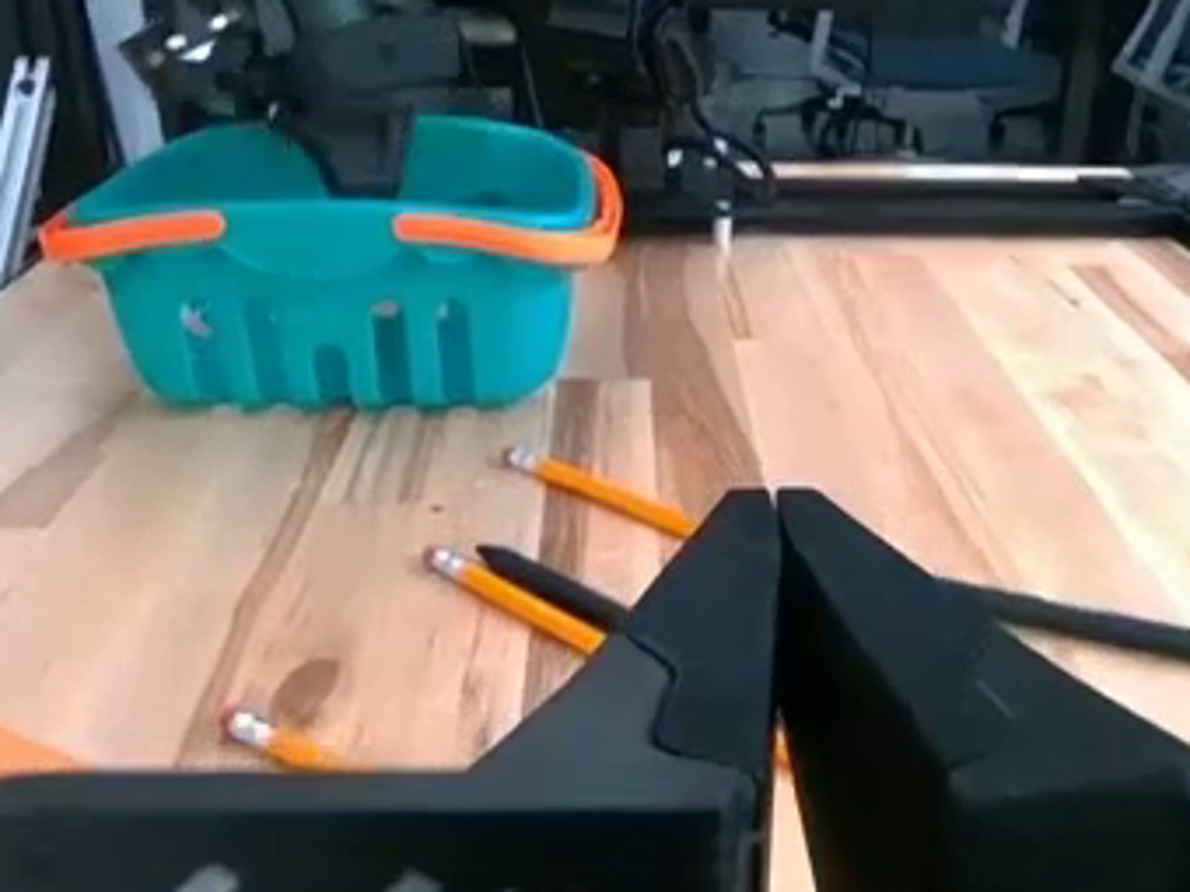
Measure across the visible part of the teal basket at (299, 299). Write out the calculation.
Physical size ~ 20.3 cm
Opposite edges: (92, 262), (593, 262)
Size in the image = 593 - 92 = 501 px
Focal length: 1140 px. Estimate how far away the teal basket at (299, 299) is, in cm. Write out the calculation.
Depth = focal length * physical size / size in the image = 1140 * 20.3 / 501 = 46.2 cm
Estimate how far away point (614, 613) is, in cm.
37.9
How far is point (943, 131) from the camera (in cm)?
347.1
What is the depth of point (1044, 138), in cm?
341.1
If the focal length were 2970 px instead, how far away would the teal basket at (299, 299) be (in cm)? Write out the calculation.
Depth = focal length * physical size / size in the image = 2970 * 20.3 / 501 = 120.3 cm
